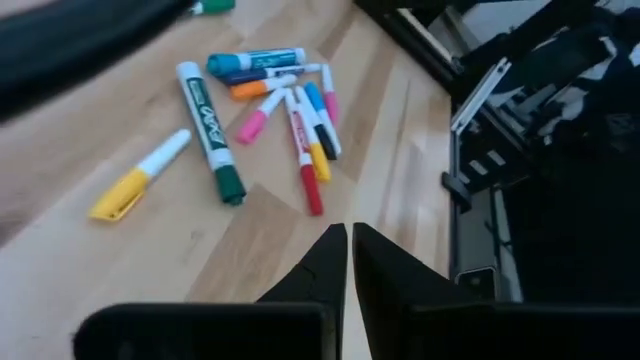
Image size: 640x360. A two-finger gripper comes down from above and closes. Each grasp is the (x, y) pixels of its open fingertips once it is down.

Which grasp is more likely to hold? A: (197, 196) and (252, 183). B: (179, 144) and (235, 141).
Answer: B

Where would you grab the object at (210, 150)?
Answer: [[182, 137], [228, 135]]

